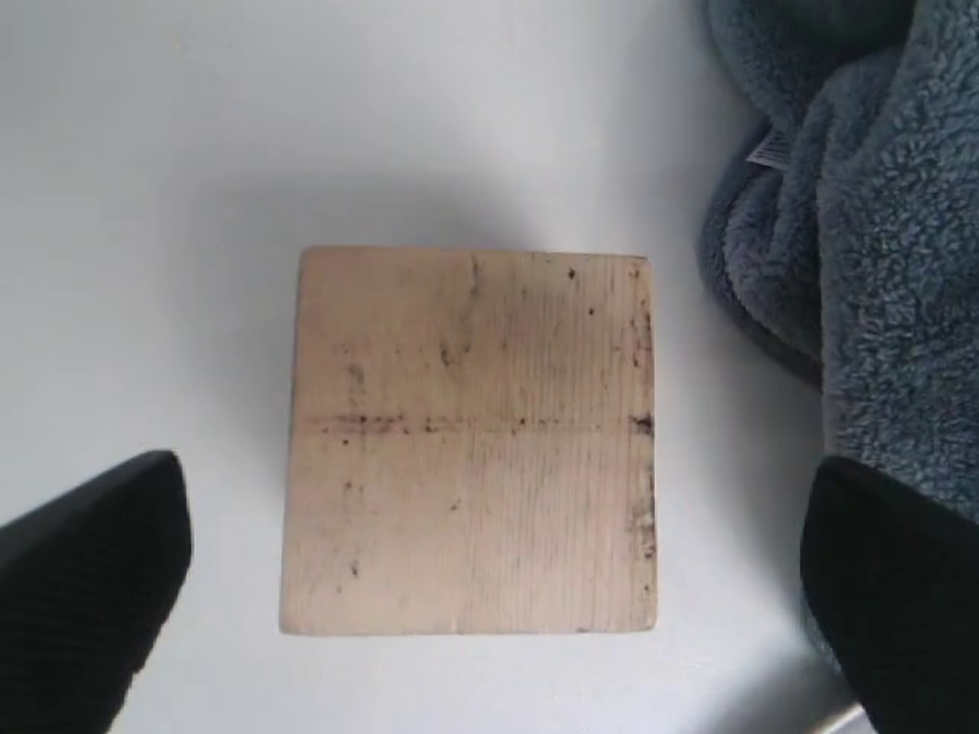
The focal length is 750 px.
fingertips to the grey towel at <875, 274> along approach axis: 0.064 m
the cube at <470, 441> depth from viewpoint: 0.157 m
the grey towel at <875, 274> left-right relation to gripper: right
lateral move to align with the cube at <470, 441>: left 0.005 m
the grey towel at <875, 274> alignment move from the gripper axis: right 0.087 m / up 0.027 m
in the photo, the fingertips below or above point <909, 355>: below
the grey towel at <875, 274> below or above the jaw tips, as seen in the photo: above
